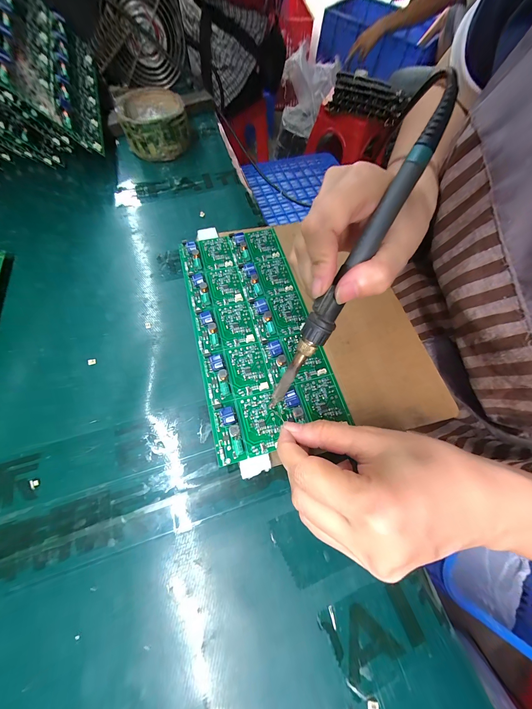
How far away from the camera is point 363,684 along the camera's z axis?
0.143 meters

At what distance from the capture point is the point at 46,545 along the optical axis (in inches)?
6.49

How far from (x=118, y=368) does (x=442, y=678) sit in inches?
11.92

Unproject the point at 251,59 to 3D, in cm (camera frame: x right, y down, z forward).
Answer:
(-4.2, -88.6, 74.4)

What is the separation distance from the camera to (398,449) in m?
0.138

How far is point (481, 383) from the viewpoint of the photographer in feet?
0.608

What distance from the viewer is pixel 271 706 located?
0.139 m

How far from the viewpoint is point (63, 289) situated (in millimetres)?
254

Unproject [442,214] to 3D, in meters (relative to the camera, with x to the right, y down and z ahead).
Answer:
(0.135, -0.108, 0.190)

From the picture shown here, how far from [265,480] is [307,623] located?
0.084 m

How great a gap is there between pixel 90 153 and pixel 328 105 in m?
1.150

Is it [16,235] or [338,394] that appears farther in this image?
[16,235]

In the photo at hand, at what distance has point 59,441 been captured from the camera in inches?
7.64

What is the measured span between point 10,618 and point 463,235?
387 millimetres

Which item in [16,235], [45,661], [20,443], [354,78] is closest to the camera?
[45,661]

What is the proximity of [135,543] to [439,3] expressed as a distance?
6.836ft

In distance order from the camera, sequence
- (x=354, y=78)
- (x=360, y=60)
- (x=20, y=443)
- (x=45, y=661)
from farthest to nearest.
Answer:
(x=360, y=60)
(x=354, y=78)
(x=20, y=443)
(x=45, y=661)

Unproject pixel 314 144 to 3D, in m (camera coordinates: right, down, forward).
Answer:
(0.225, -0.972, 1.144)

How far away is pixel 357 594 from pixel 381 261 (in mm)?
209

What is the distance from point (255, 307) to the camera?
23.6 centimetres

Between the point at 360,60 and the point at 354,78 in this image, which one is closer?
the point at 354,78

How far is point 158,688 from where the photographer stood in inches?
5.53

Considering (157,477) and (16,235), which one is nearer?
(157,477)
